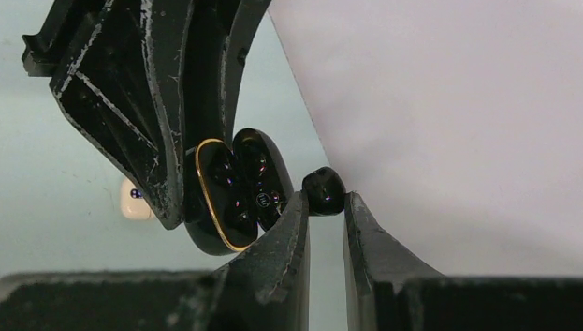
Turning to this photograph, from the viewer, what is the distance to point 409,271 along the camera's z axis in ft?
0.249

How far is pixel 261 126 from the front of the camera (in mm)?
694

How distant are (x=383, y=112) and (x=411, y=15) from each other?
0.164 meters

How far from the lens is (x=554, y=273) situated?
50.0 cm

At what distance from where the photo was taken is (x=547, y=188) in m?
0.499

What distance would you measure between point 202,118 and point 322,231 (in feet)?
1.636

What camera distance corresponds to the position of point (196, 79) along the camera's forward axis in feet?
0.659

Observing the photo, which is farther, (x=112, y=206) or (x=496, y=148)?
(x=496, y=148)

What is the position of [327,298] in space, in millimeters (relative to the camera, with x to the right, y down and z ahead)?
(57, 202, 615)

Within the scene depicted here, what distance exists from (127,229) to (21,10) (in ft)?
1.008

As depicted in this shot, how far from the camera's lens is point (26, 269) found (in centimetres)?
41.3

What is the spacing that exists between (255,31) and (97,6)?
2.71 inches

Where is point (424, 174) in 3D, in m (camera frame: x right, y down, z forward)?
(0.213, 0.015, 0.628)

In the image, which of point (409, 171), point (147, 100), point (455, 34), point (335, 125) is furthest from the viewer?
point (335, 125)

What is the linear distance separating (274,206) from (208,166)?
35 mm

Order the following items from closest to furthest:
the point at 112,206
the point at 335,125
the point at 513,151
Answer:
the point at 112,206
the point at 513,151
the point at 335,125

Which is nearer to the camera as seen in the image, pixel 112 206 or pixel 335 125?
pixel 112 206

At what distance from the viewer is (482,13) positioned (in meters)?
0.546

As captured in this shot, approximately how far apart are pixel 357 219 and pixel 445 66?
21.81 inches

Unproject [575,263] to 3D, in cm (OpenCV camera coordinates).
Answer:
(36.4, 12.6, 48.1)

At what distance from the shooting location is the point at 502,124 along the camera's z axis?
53.6 centimetres

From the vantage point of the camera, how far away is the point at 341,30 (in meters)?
0.733

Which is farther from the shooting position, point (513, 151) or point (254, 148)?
point (513, 151)
